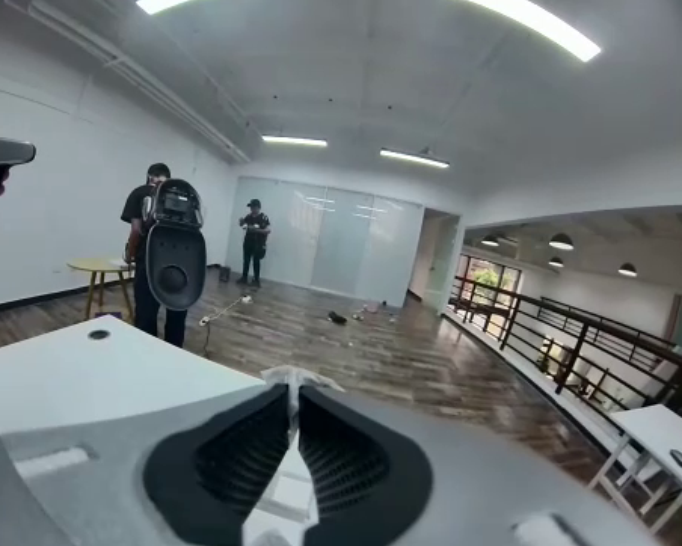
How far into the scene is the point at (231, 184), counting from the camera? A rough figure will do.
Approximately 4.6 meters.

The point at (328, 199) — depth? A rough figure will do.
Depth: 4.7 meters.

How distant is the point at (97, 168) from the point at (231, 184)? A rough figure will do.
approx 3.1 meters

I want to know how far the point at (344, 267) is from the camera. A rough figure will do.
It's 4.8 meters away.

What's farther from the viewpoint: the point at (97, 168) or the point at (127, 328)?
The point at (97, 168) is deeper.

